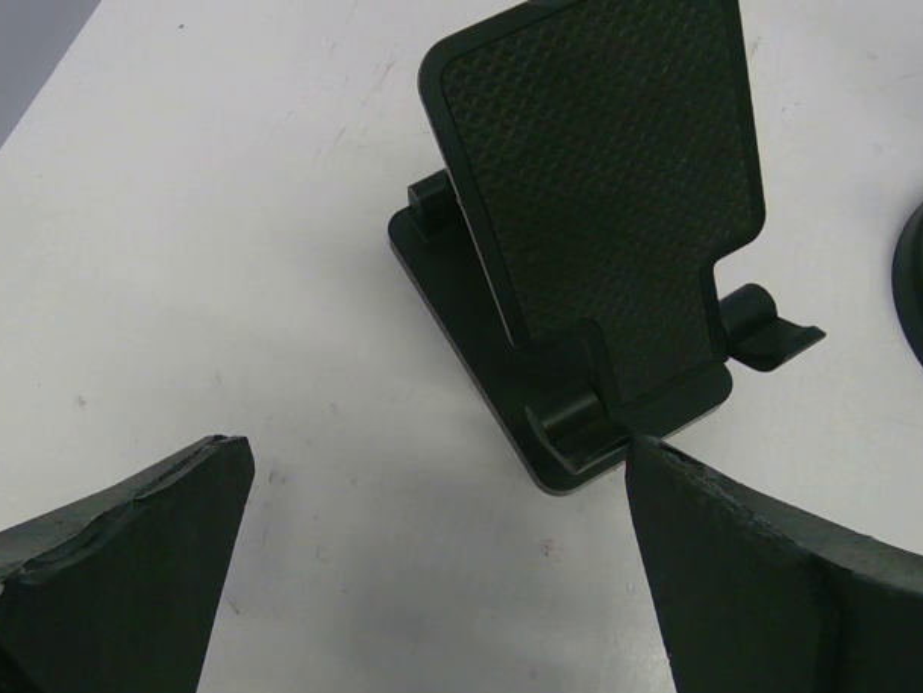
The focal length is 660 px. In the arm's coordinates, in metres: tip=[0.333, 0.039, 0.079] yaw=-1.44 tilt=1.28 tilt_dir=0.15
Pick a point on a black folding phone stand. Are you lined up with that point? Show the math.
Black folding phone stand: pixel (561, 238)
Where the gripper would land if lowered straight down: (451, 511)
Offset right in the picture ≈ 0.030 m
Offset up in the picture ≈ 0.043 m
Picture right, in the arm's axes = (cos(yaw), sin(yaw)) = (cos(-1.44), sin(-1.44)) = (0.130, -0.991)
Picture up, in the arm's axes = (-sin(yaw), cos(yaw)) = (0.991, 0.130)
Move = offset right * picture right + offset up * picture up = 0.030 * (0.130, -0.991) + 0.043 * (0.991, 0.130) = (0.047, -0.024) m
Target = tip + move = (0.333, 0.039) + (0.047, -0.024) = (0.380, 0.015) m
Length of the move = sqrt(0.047^2 + (-0.024)^2) = 0.053 m
Lined up (within 0.02 m)? 0.053 >= 0.02, so no
